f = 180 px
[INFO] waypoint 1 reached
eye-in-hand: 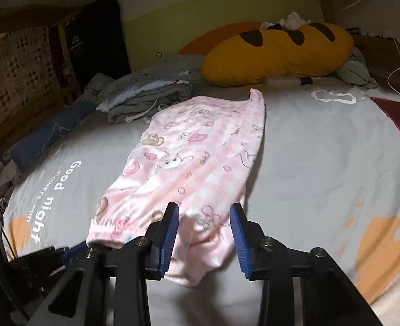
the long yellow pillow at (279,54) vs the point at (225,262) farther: the long yellow pillow at (279,54)
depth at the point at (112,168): 29 cm
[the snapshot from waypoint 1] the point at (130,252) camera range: 7 cm
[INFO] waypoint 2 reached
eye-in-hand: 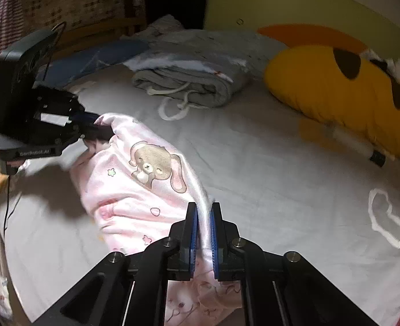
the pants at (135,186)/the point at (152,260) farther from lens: the pants at (135,186)
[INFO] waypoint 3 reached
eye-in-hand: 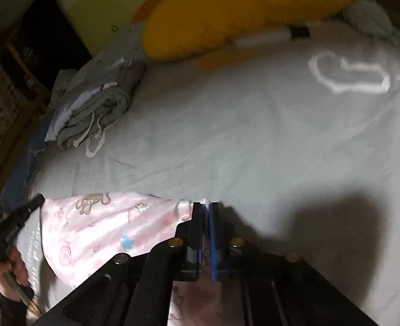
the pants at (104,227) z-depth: 16 cm
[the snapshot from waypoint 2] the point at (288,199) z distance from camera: 21 cm
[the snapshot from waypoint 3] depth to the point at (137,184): 21 cm
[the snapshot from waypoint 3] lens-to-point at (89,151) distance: 33 cm
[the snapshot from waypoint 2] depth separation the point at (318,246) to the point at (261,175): 9 cm
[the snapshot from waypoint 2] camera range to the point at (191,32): 75 cm
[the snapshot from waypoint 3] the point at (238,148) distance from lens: 17 cm
